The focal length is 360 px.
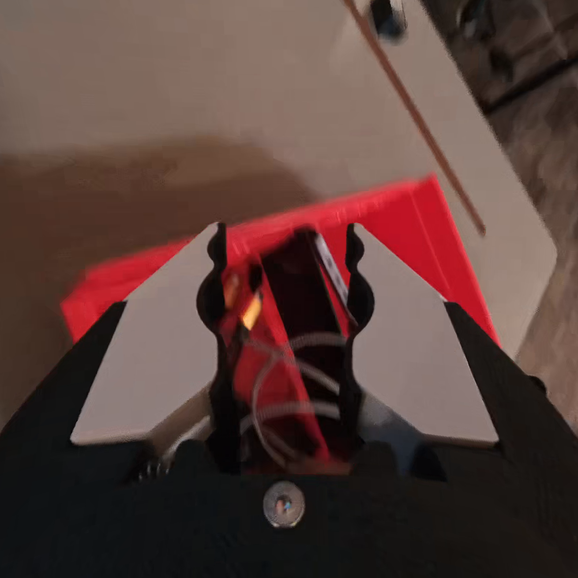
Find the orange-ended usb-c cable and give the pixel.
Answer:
[249, 308]

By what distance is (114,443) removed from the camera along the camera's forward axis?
0.065m

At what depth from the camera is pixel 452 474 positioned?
6.0 centimetres

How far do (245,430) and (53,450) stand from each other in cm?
22.6

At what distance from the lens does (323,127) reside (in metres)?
0.383

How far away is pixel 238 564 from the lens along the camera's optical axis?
0.048 meters

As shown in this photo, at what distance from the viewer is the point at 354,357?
79 millimetres

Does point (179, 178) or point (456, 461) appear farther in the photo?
point (179, 178)

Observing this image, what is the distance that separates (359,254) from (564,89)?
12.198 ft

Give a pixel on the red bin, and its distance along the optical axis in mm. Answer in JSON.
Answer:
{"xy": [404, 219], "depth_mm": 335}

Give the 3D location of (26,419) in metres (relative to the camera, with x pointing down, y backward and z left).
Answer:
(0.023, -0.068, 0.048)

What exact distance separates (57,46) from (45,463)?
317 mm

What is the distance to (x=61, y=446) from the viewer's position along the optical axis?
0.210 ft

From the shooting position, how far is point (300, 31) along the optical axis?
0.382 m

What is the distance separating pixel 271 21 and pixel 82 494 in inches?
17.55

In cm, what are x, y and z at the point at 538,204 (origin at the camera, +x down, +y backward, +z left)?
(-53.8, -215.3, -153.9)

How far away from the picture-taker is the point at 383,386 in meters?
0.073

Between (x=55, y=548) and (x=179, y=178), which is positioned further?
(x=179, y=178)
